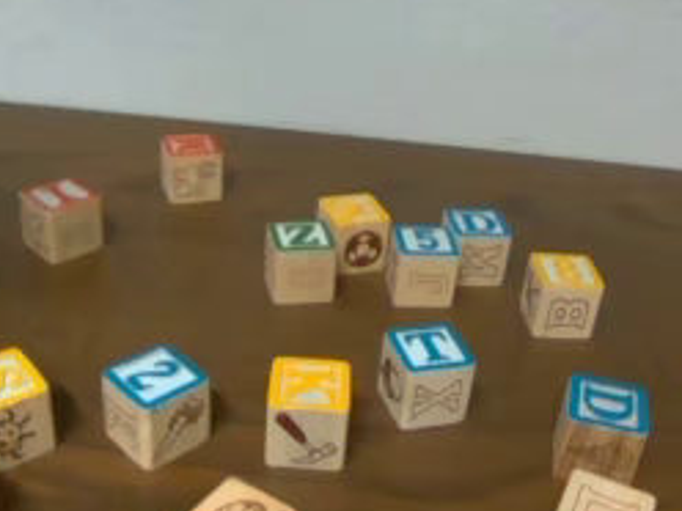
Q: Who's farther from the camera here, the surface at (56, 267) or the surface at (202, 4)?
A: surface at (202, 4)
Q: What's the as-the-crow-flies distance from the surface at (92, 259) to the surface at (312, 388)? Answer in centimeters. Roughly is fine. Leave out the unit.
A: 17
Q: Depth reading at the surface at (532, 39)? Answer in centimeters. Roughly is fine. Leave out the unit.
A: 58
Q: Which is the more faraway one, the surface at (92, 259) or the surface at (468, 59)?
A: surface at (468, 59)
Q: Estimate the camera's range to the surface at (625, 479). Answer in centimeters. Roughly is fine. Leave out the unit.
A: 34
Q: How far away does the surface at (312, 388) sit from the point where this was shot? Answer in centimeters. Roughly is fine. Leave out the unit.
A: 33
